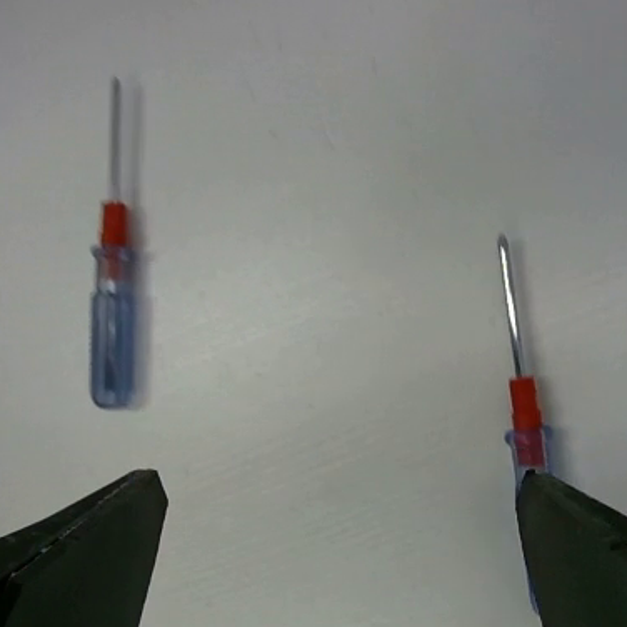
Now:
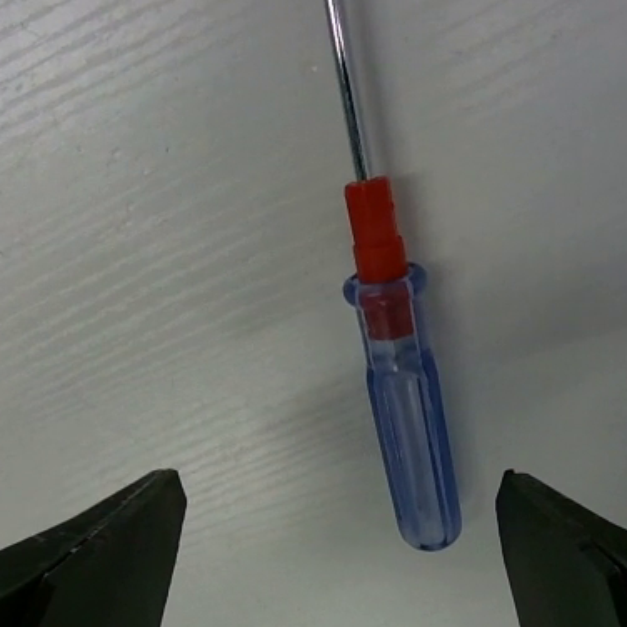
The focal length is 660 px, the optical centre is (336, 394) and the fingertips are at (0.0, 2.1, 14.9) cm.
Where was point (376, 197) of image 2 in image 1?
[526, 387]
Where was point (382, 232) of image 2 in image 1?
[528, 406]
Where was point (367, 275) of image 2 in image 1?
[519, 429]
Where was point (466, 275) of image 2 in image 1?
[580, 436]
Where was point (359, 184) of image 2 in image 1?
[517, 379]
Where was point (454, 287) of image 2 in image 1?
[572, 442]
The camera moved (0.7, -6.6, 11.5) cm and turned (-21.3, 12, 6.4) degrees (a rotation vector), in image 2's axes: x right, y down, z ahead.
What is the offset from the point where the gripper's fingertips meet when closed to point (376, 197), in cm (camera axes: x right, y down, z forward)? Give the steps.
Same point in image 1: (526, 387)
Lens distortion: small
With the camera's turn undone = (526, 387) rotated by (21.3, -12, -6.4) degrees = (375, 119)
Shift in y = 119 - 197 = -78 px
Pixels from centre = 119 - 394 = -275 px
Depth = (focal length * move down - pixels from centre * move ahead) / shift = (660 * (-6.6) - (-275) * 11.5) / (-78) = (-4356 - (-3162.5)) / (-78) = -1193.5 / (-78) = 15.3 cm
Right of the camera = (x - centre x) * depth / focal length = (376 - 336) * 15.3 / 660 = 0.9 cm
Down from the camera = (y - centre y) * depth / focal length = (197 - 394) * 15.3 / 660 = -4.6 cm
Offset = (right, down, depth) - fingertips = (0.9, -4.6, 15.3) - (0.0, 2.1, 14.9) = (0.9, -6.7, 0.4) cm
Is that point where the fingertips would close? no
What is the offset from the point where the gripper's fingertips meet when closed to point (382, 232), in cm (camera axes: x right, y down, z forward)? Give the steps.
Same point in image 1: (528, 406)
Lens distortion: small
With the camera's turn undone = (528, 406) rotated by (21.3, -12, -6.4) degrees = (377, 140)
Shift in y = 140 - 232 = -92 px
Pixels from centre = 140 - 394 = -254 px
Depth = (focal length * move down - pixels from centre * move ahead) / shift = (660 * (-6.6) - (-254) * 11.5) / (-92) = (-4356 - (-2921)) / (-92) = -1435 / (-92) = 15.6 cm
Right of the camera = (x - centre x) * depth / focal length = (382 - 336) * 15.6 / 660 = 1.1 cm
Down from the camera = (y - centre y) * depth / focal length = (232 - 394) * 15.6 / 660 = -3.8 cm
Offset = (right, down, depth) - fingertips = (1.1, -3.8, 15.6) - (0.0, 2.1, 14.9) = (1.1, -5.9, 0.7) cm
Is that point where the fingertips would close? no
